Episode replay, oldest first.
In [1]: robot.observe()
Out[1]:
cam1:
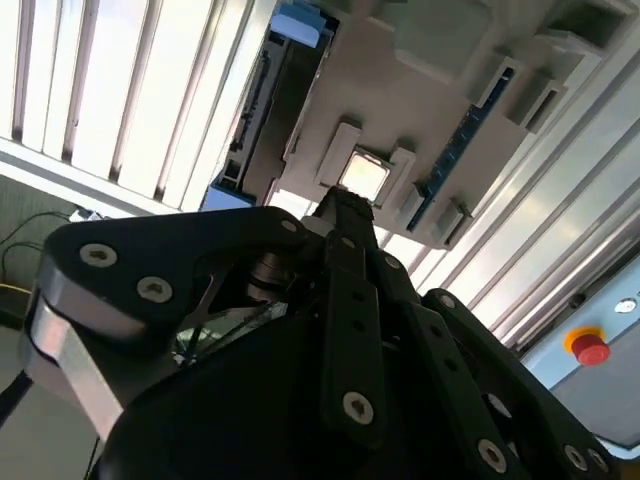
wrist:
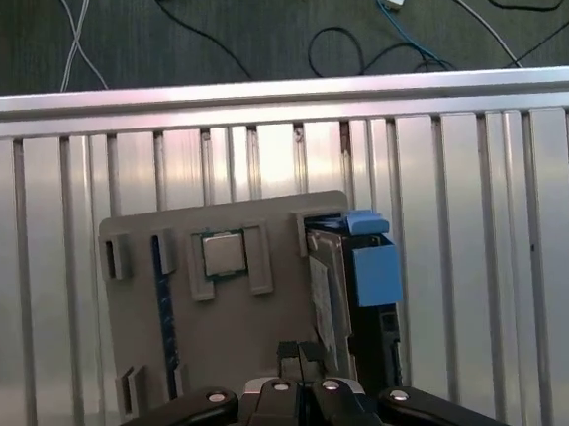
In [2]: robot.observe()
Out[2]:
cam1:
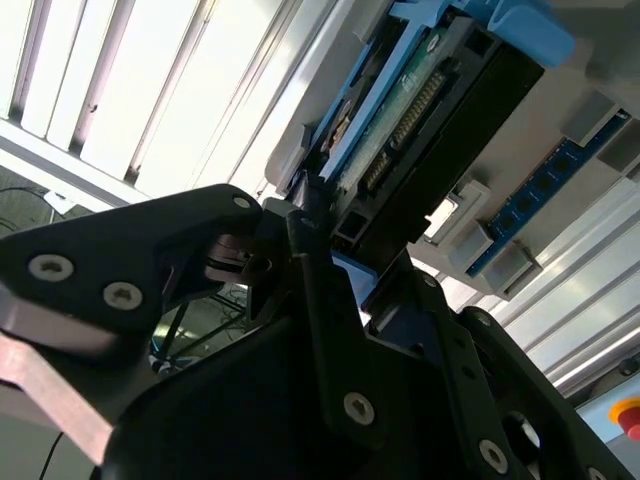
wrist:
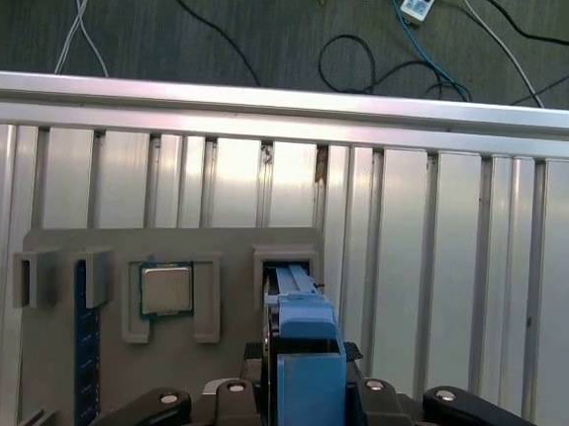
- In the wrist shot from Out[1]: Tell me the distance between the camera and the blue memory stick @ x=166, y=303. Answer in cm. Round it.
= 31
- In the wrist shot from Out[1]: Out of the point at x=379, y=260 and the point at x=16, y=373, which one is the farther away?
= point at x=16, y=373
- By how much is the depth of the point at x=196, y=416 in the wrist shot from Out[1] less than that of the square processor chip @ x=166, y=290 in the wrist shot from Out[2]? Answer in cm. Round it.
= 16
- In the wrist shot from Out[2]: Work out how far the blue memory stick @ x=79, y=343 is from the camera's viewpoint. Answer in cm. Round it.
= 24
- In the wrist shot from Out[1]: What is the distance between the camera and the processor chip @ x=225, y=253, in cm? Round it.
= 31
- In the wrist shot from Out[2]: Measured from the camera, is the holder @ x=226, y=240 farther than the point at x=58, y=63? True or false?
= false
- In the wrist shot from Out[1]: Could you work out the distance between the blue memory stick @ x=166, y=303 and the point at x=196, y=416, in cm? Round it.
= 22
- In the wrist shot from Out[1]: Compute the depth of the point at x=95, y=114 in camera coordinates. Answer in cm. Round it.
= 33
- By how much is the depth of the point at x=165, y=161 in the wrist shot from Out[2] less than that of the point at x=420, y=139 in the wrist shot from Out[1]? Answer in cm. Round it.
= 6
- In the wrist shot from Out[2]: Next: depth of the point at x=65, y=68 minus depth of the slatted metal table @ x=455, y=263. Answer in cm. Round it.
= 82
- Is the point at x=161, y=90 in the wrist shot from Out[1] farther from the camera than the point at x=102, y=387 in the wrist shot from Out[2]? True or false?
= true
